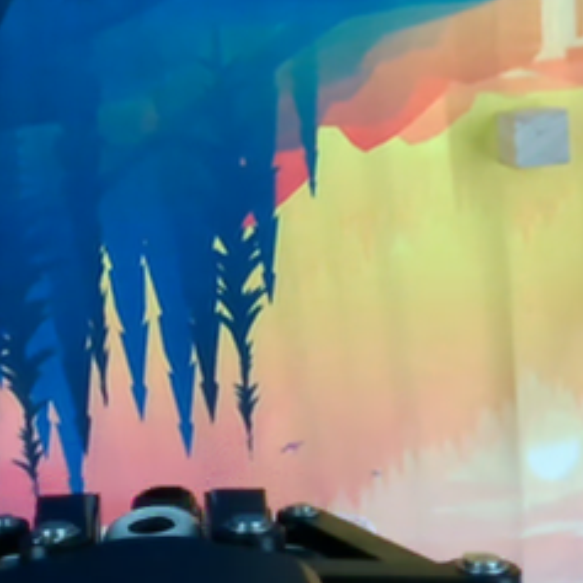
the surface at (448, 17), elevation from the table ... 0.0 centimetres
